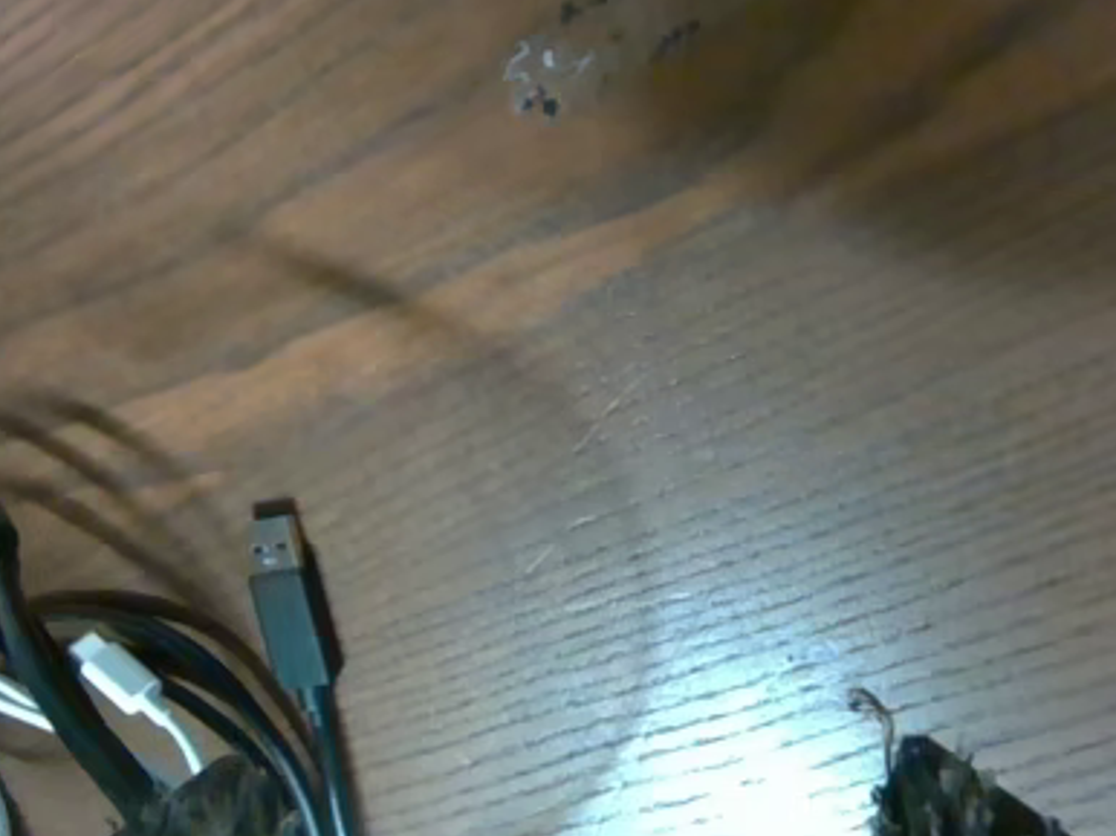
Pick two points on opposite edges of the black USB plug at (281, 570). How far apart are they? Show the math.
Physical size: about 4.4 cm
Edges: (264, 505), (313, 690)
Size in the image = sqrt((313 - 264)^2 + (690 - 505)^2) = 191 px
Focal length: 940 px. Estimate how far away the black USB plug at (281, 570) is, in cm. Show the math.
Depth = focal length * physical size / size in the image = 940 * 4.4 / 191 = 21.7 cm
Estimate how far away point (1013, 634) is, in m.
0.18
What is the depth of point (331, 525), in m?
0.21
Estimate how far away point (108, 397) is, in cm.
22.0
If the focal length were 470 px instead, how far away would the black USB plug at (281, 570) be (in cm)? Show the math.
Depth = focal length * physical size / size in the image = 470 * 4.4 / 191 = 10.8 cm
